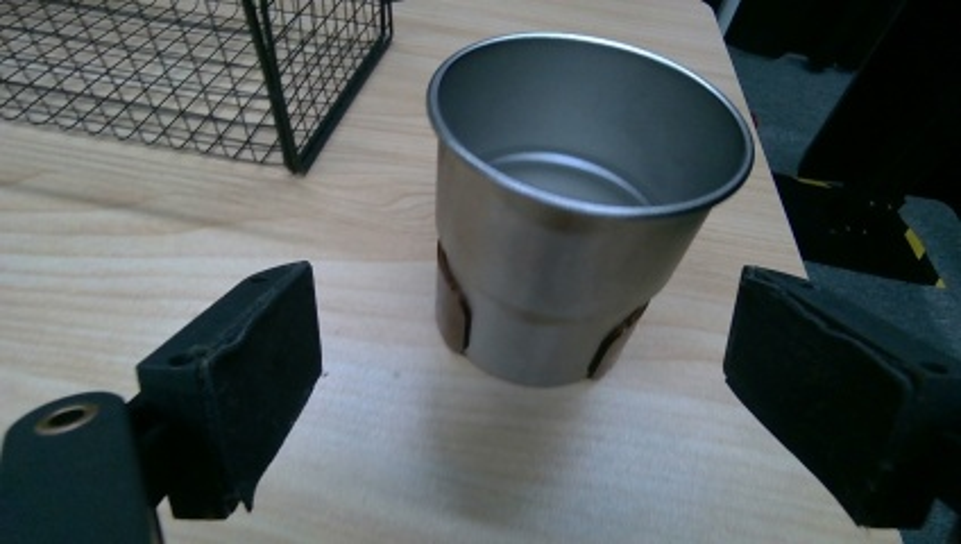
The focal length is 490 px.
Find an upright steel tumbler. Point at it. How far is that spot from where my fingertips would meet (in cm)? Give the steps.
Where the fingertips would meet: pixel (518, 300), depth ≈ 11.2 cm
Upright steel tumbler: pixel (583, 205), depth ≈ 9.5 cm
Forward = object depth − fingertip depth = 9.5 − 11.2 = -1.7 cm
Right of the fingertips ≈ 1.1 cm
Down from the fingertips ≈ -1.9 cm
Total distance = √(forward² + right² + down²) = √((-1.7)² + 1.1² + (-1.9)²) = 2.8 cm
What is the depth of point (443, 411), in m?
0.15
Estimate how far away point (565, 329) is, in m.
0.13
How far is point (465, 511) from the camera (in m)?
0.14
